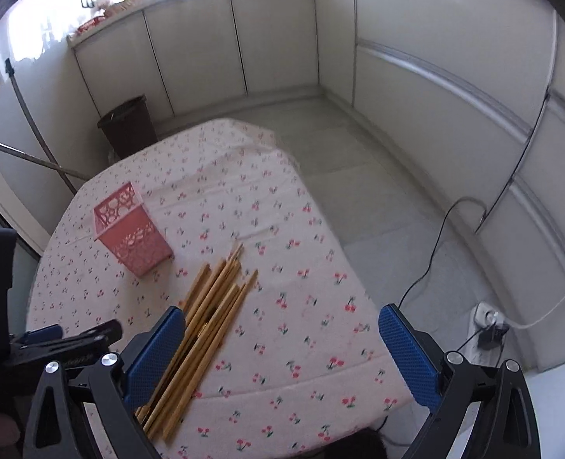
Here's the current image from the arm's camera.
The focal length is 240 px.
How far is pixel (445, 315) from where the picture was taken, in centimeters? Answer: The camera is 45.2 cm from pixel (445, 315).
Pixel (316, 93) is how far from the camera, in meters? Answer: It's 1.222 m away.
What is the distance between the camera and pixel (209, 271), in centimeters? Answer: It's 29.4 cm away.
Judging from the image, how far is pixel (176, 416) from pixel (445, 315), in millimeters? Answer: Roughly 575 mm.
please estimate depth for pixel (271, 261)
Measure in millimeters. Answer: Looks like 294 mm.
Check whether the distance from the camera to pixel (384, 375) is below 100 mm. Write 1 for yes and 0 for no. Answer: 0
